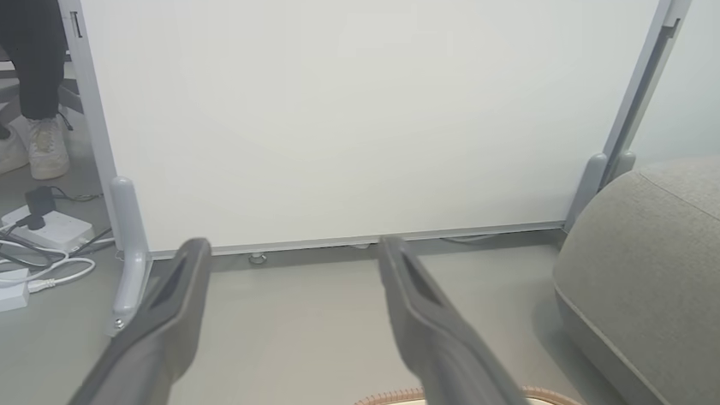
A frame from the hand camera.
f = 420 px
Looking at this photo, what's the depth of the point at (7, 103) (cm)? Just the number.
116.0
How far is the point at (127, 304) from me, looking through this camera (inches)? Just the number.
25.5
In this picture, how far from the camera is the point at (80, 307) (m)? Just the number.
0.720
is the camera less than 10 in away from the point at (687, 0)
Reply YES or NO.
NO.
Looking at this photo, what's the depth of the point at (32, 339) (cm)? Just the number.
64.9
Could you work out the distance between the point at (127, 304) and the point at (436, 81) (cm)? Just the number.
63.8
